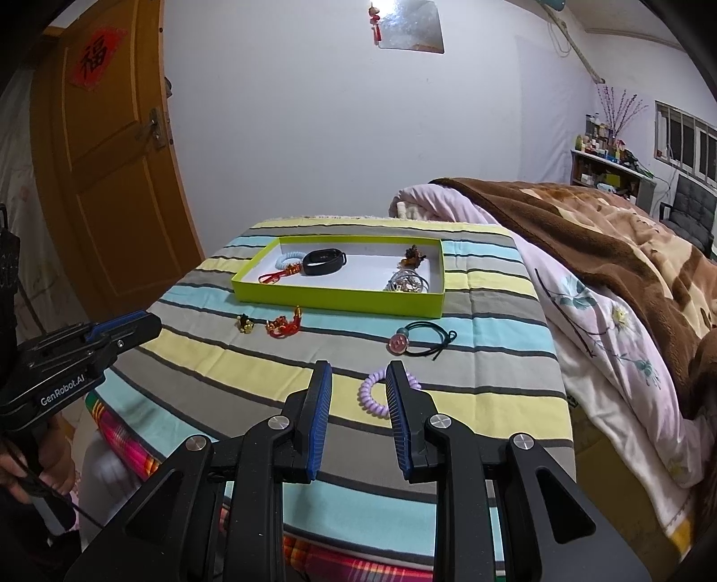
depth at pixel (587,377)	0.320 m
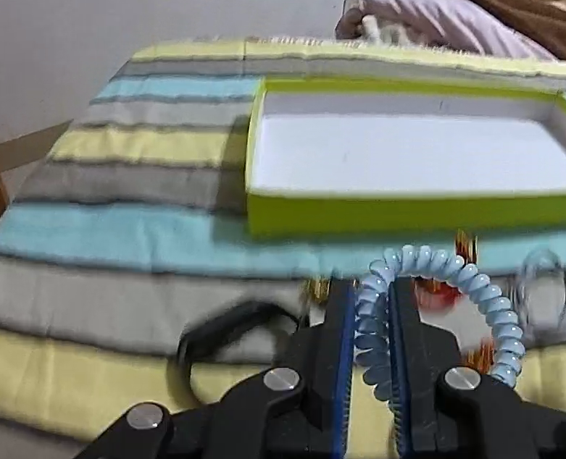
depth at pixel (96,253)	0.253 m
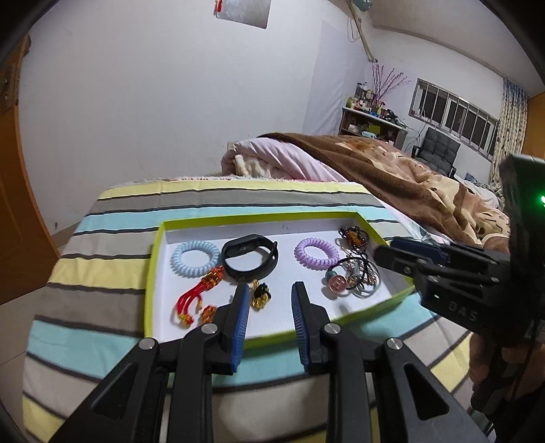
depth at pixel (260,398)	0.127 m
